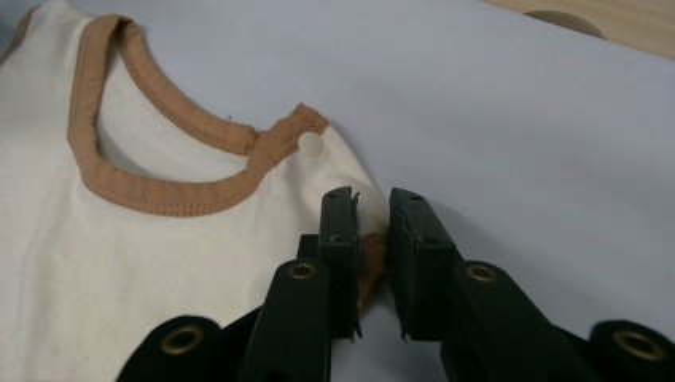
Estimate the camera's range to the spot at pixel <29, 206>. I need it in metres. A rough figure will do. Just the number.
0.13

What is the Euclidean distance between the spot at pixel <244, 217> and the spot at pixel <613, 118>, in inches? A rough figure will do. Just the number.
5

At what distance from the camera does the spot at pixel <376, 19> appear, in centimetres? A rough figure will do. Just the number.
15

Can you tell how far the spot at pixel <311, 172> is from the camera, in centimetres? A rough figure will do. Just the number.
10

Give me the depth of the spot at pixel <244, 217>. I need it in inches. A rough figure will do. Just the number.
5

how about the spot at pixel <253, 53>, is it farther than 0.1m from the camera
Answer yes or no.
Yes

